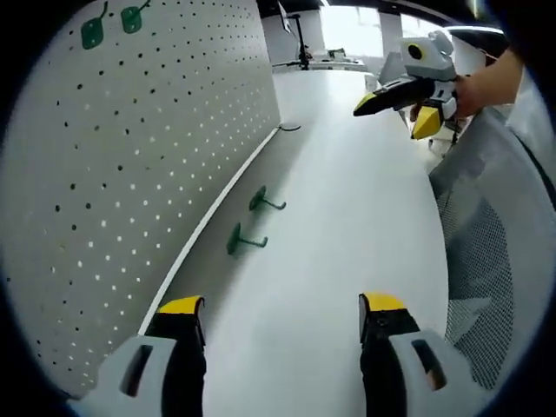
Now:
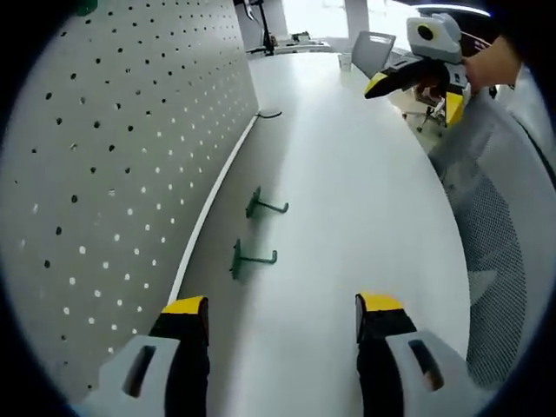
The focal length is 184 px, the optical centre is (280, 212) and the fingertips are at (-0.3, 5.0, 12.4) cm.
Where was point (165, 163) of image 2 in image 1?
[178, 168]
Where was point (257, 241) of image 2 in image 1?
[254, 229]
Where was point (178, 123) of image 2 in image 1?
[194, 136]
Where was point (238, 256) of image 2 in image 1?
[237, 236]
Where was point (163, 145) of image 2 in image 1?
[178, 153]
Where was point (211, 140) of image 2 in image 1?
[224, 152]
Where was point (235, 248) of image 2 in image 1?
[235, 230]
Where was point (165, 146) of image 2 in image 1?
[180, 154]
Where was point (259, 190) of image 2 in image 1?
[264, 190]
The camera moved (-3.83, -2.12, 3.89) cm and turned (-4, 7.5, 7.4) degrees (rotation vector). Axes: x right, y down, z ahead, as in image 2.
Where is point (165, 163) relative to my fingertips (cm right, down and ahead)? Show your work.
Match in image 1: (178, 168)
Lens distortion: too large to triangulate
Depth by eye ≈ 15.7 cm
Right of the camera ≈ -11.7 cm
Down from the camera ≈ -5.0 cm
From the fingertips = (right, down, depth) - fingertips = (-11.7, -5.0, 15.7) - (-0.3, 5.0, 12.4) = (-11.4, -10.0, 3.3) cm
Is that point where the fingertips would close? no
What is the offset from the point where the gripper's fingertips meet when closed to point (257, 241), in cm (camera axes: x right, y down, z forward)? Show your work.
Match in image 1: (254, 229)
Lens distortion: small
Without the rotation = (254, 229) rotated by (4, -7.5, -7.4) degrees = (231, 221)
Disparity in x = 231 - 257 = -26 px
Pixels from centre = 231 - 280 = -49 px
Depth = (focal length * move right - pixels from centre * move ahead) / disparity = (184 * (-3.83) - (-49) * 3.89) / (-26) = (-704.72 - (-190.61)) / (-26) = -514.11 / (-26) = 19.8 cm
Right of the camera = (x - centre x) * depth / focal length = (257 - 280) * 19.8 / 184 = -2.5 cm
Down from the camera = (y - centre y) * depth / focal length = (241 - 212) * 19.8 / 184 = 3.1 cm
From the fingertips = (right, down, depth) - fingertips = (-2.5, 3.1, 19.8) - (-0.3, 5.0, 12.4) = (-2.2, -1.9, 7.4) cm
Is that point where the fingertips would close? no
